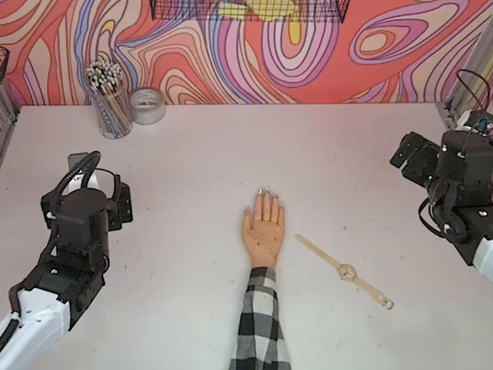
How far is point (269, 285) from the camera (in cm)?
86.9
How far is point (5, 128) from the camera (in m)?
1.24
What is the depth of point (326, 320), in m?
0.88
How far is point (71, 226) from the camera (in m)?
0.60
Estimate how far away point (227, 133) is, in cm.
124.7
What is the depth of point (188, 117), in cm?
122.0
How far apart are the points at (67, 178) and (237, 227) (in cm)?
50.5
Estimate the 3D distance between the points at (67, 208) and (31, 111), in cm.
73.0
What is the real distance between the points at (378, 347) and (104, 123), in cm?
76.1
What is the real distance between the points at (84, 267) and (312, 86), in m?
0.81
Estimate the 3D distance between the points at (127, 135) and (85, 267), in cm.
56.9
